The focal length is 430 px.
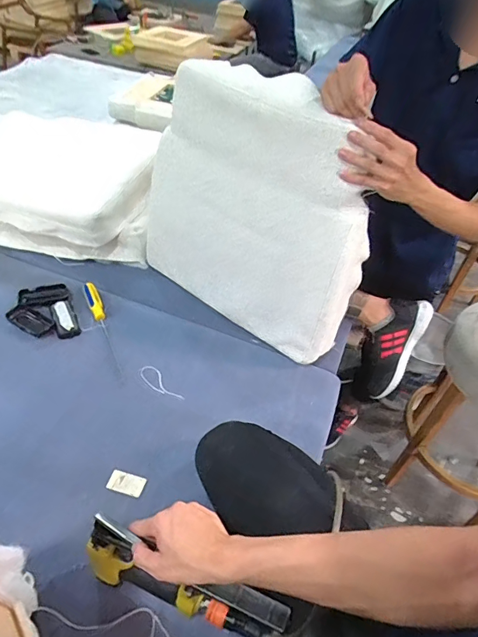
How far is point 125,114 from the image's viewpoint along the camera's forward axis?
170.5 centimetres

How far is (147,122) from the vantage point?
166.4 cm

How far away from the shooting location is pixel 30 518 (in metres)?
0.673

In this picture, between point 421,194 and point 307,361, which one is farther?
point 307,361

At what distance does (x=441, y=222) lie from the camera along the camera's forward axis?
0.821m

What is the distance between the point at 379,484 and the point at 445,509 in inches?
9.48

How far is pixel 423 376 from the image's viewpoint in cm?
163.6

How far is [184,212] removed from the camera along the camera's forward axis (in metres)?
0.936

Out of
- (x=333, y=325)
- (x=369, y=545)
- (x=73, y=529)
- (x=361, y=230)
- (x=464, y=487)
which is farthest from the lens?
(x=464, y=487)

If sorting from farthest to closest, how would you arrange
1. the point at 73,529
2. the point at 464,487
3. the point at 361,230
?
the point at 464,487 > the point at 361,230 > the point at 73,529

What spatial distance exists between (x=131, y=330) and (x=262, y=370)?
324 millimetres

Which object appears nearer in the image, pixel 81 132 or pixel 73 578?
pixel 73 578

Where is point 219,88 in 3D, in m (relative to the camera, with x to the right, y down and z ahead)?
(-0.035, -0.410, 0.766)

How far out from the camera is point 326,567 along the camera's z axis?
1.373ft

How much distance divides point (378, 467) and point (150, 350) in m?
1.146

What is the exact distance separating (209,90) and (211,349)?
532mm

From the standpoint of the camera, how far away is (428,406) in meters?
1.585

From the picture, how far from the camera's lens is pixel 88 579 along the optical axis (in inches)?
25.02

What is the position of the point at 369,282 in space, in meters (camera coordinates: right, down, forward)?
(0.361, -0.100, 1.186)

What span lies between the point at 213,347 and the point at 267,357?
129 millimetres

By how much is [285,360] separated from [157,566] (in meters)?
0.561

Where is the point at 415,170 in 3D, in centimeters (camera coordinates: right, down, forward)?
(28.6, -23.9, 69.7)
